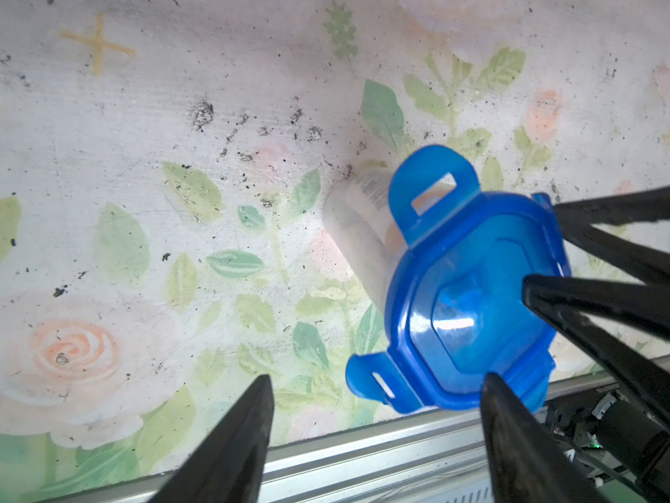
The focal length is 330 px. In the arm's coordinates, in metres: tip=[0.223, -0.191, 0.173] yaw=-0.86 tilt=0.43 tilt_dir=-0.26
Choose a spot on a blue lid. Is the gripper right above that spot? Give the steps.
Blue lid: at (461, 328)
Where the gripper would land: (302, 229)
Error right in the picture ~ 0.044 m
Error up in the picture ~ -0.005 m
Picture right, in the arm's axes = (cos(yaw), sin(yaw)) = (cos(-0.86), sin(-0.86)) = (0.652, -0.758)
Picture up, in the arm's axes = (-sin(yaw), cos(yaw)) = (0.758, 0.652)
Move = error right * picture right + error up * picture up = 0.044 * (0.652, -0.758) + (-0.005) * (0.758, 0.652) = (0.025, -0.037) m
Target = tip + move = (0.223, -0.191) + (0.025, -0.037) = (0.248, -0.228) m
Distance to move = sqrt(0.025**2 + (-0.037)**2) = 0.045 m
Lined up (within 0.02 m)? 0.045 >= 0.02, so no
